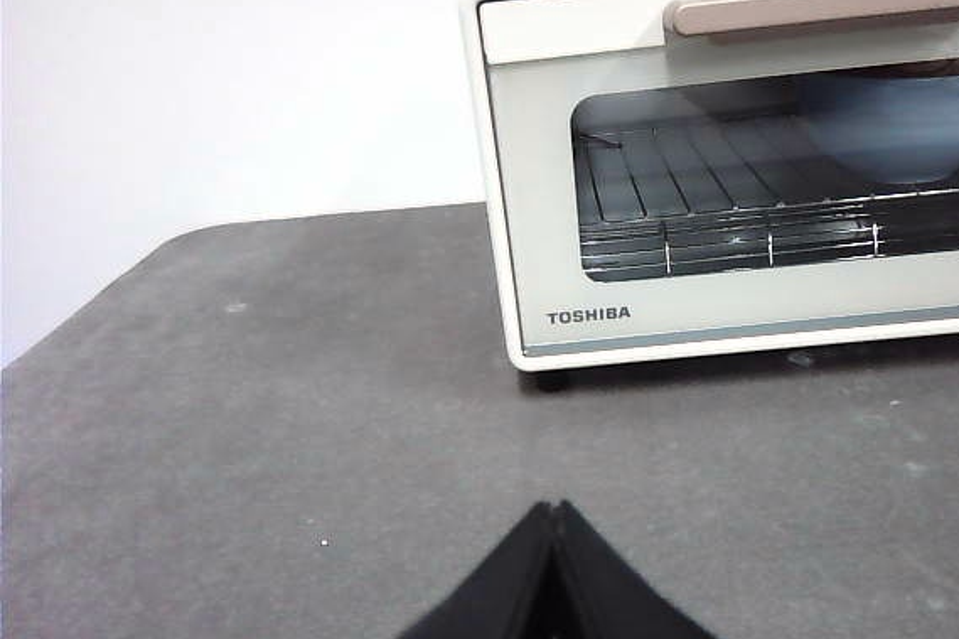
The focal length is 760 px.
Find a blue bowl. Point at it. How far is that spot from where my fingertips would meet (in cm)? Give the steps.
Where the fingertips would meet: pixel (558, 556), depth ≈ 12.3 cm
Blue bowl: pixel (904, 130), depth ≈ 33.9 cm
Forward = object depth − fingertip depth = 33.9 − 12.3 = 21.6 cm
Right of the fingertips ≈ 15.4 cm
Down from the fingertips ≈ -13.6 cm
Total distance = √(forward² + right² + down²) = √(21.6² + 15.4² + (-13.6)²) = 29.8 cm
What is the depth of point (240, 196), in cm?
74.3
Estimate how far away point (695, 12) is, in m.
0.297
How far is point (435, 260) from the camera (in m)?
0.620
